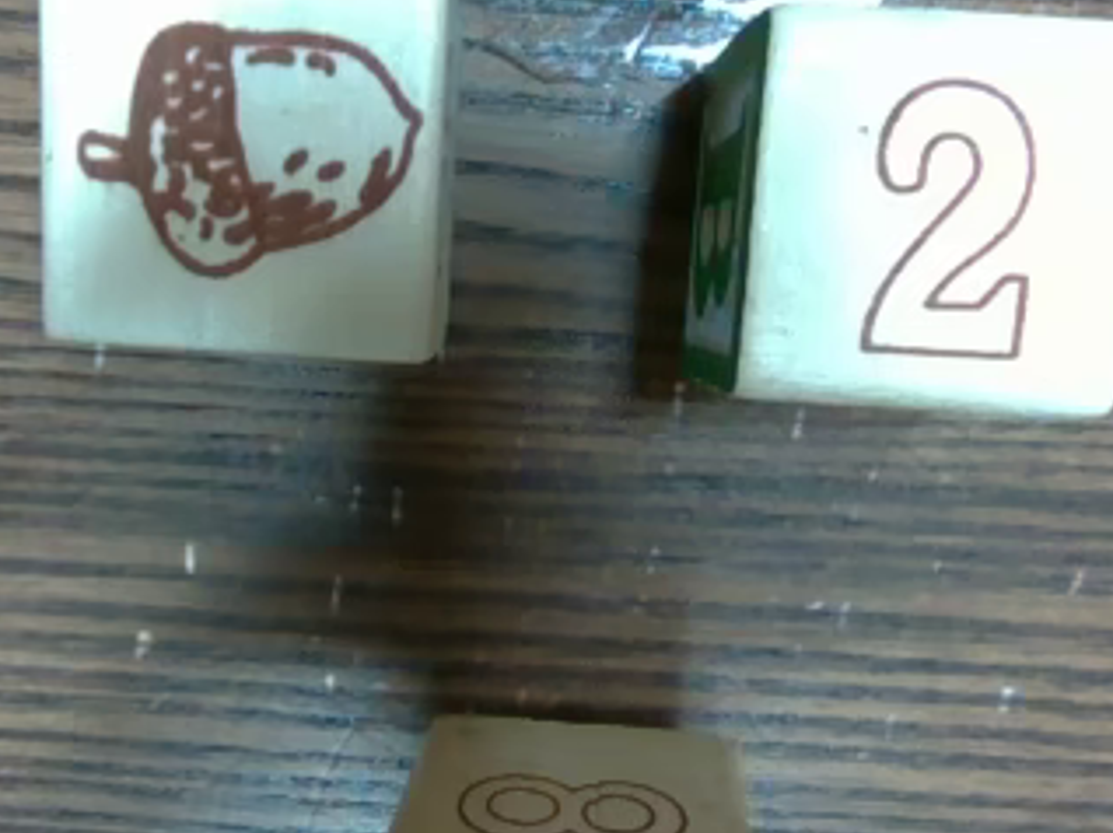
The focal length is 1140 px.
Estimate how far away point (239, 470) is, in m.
0.118
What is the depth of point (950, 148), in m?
0.083
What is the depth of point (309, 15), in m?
0.081
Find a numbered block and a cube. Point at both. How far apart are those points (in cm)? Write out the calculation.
Numbered block: pixel (929, 141), depth ≈ 8.3 cm
Cube: pixel (246, 47), depth ≈ 8.1 cm
Gap across the image ≈ 5.0 cm
Depth gap = 8.3 − 8.1 = 0.2 cm
Total distance = √(gap across the image² + depth gap²) = √(5.0² + 0.2²) = 5.0 cm
